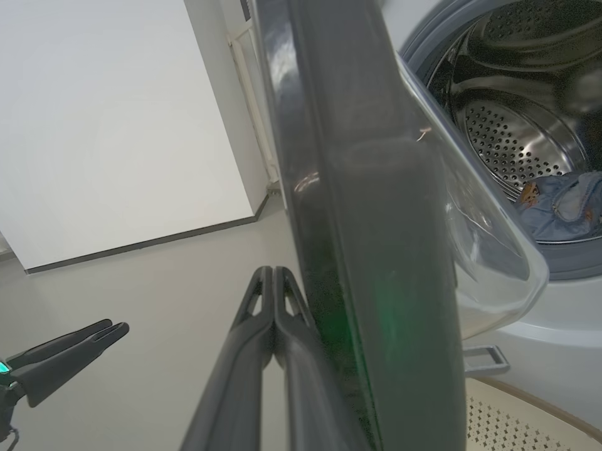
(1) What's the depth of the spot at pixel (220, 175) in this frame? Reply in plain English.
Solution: The spot at pixel (220, 175) appears at a camera distance of 1.392 metres.
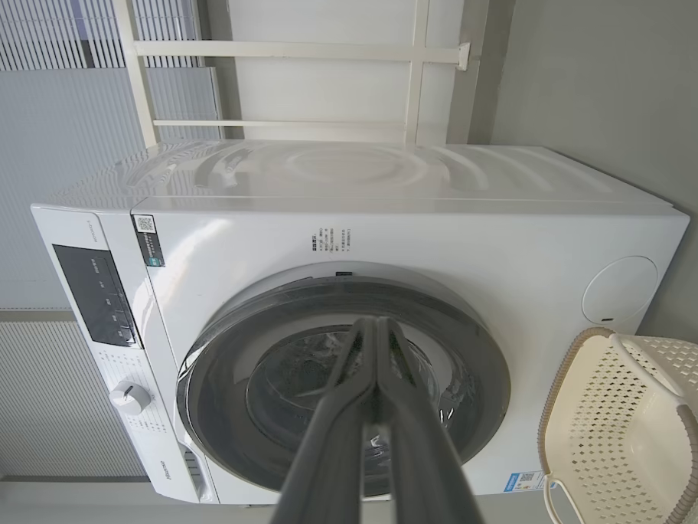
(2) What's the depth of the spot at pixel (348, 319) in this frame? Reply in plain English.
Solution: The spot at pixel (348, 319) appears at a camera distance of 0.442 metres.
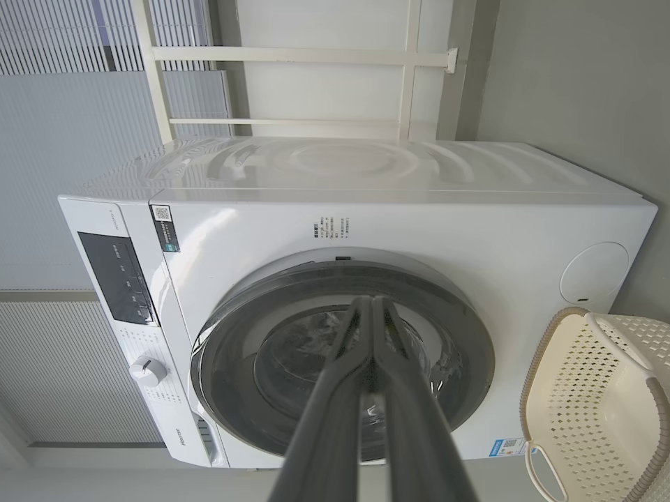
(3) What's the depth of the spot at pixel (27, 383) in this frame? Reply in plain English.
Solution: The spot at pixel (27, 383) appears at a camera distance of 1.704 metres.
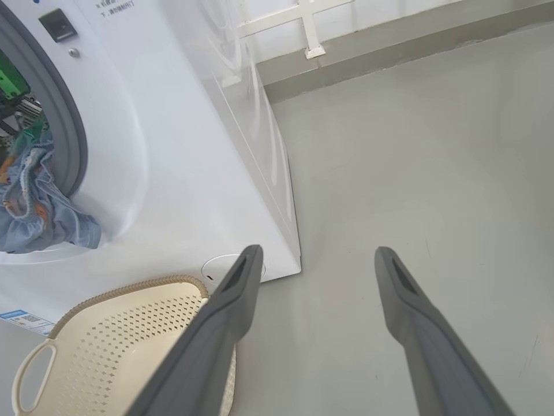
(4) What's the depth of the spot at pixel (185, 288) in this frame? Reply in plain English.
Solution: The spot at pixel (185, 288) appears at a camera distance of 0.458 metres.
